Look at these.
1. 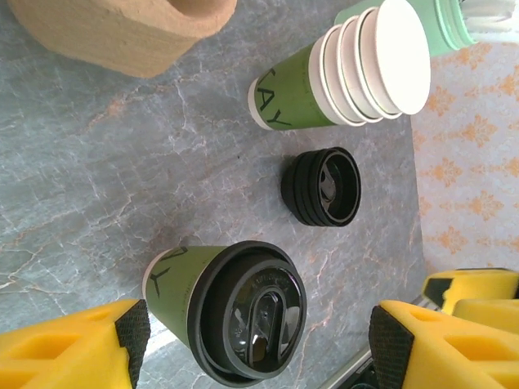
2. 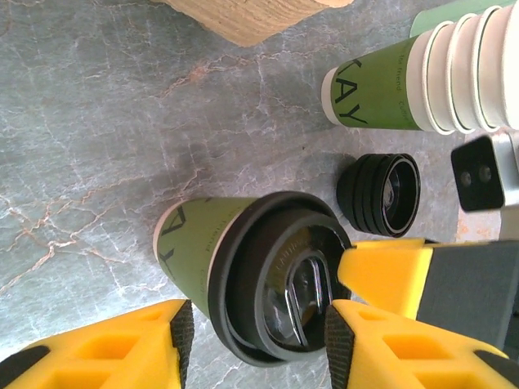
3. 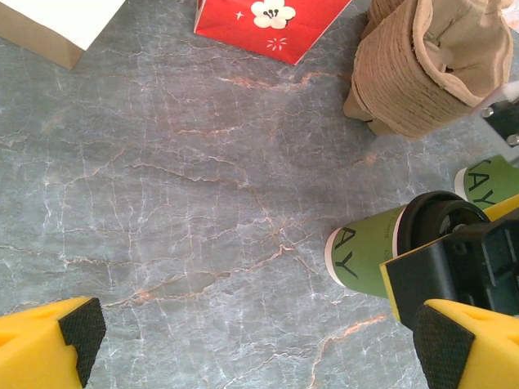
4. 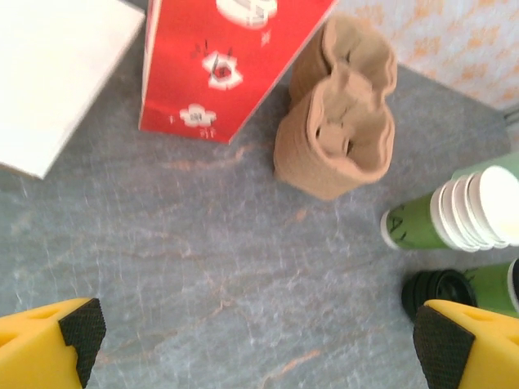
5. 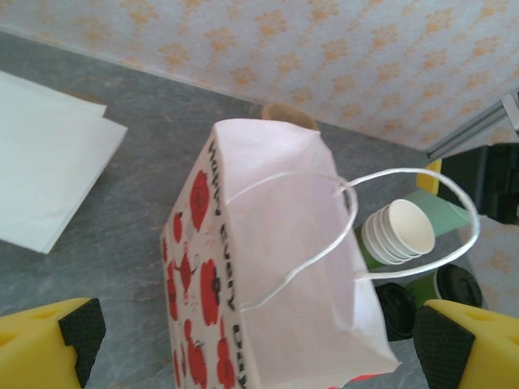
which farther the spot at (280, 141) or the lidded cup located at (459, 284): lidded cup located at (459, 284)
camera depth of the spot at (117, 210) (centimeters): 45.8
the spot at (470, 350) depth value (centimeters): 7.1
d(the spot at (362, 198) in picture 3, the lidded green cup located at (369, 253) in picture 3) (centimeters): 10.7
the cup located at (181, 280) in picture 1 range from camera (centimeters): 20.4
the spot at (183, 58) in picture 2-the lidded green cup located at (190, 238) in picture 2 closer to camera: lidded green cup located at (190, 238) in picture 2
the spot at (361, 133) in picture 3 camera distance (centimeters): 36.5
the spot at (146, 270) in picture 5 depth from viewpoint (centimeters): 43.7
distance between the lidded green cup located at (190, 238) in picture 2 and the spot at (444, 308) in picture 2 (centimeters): 12.2
